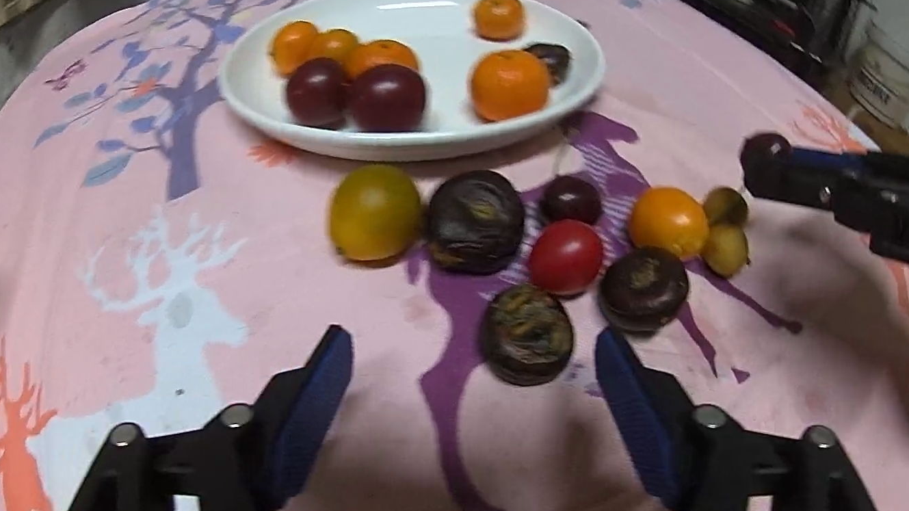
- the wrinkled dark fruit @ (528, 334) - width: 33 mm
